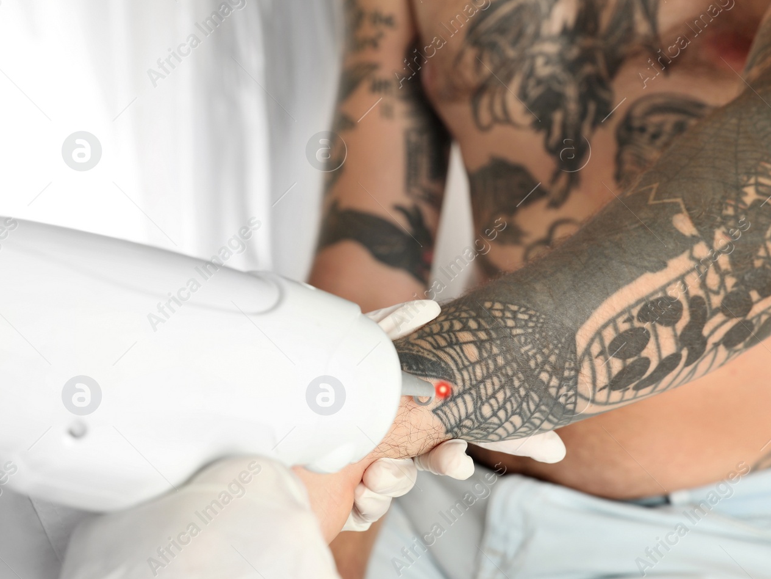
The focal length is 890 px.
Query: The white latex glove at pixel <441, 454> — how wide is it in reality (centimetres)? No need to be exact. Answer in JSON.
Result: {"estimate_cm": 11}
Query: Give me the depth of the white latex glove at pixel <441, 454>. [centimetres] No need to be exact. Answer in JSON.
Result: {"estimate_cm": 52}
